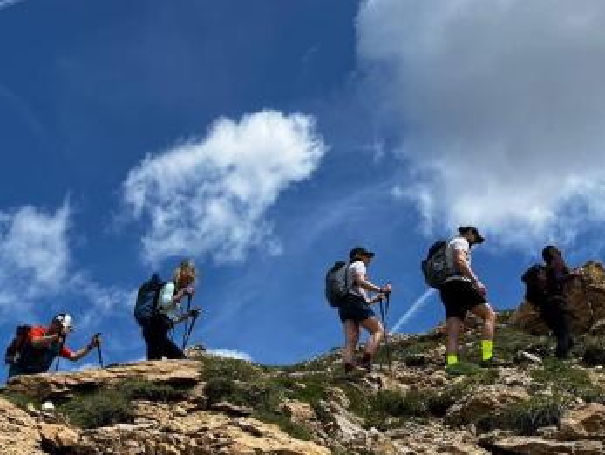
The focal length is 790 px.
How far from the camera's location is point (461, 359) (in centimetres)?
1736

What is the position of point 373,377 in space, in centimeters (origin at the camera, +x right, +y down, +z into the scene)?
(131, 277, 1462)

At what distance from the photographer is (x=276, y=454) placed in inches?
391

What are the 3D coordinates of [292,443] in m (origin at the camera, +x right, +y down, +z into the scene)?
(-0.14, 2.82, 10.23)

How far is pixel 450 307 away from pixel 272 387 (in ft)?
15.1

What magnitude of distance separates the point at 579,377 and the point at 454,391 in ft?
8.53

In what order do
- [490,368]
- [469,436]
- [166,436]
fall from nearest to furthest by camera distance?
1. [166,436]
2. [469,436]
3. [490,368]

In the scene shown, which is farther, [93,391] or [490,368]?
[490,368]

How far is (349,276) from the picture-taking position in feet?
49.4

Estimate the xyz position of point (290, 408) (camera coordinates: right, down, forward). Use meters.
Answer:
(-0.19, 2.79, 12.10)

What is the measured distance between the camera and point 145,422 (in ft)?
35.1

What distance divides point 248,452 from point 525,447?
13.1ft

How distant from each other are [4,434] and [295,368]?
448 inches

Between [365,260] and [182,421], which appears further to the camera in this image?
[365,260]

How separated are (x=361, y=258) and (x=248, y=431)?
18.7 feet

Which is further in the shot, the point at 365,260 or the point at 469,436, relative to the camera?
the point at 365,260

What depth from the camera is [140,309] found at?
15383 millimetres

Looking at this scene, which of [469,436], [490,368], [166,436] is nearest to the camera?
[166,436]

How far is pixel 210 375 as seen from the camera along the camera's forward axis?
1307 centimetres

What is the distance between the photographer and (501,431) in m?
11.8

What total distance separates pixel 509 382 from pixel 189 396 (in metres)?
5.73

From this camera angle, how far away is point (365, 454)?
1085cm

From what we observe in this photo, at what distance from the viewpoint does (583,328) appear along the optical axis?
22.1 metres
